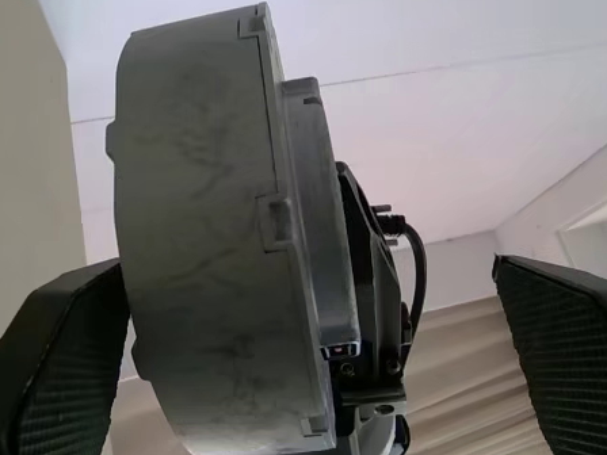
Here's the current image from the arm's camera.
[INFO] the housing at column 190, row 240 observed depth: 8.4 cm
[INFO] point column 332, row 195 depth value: 9.9 cm
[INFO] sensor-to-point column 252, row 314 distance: 8.5 cm
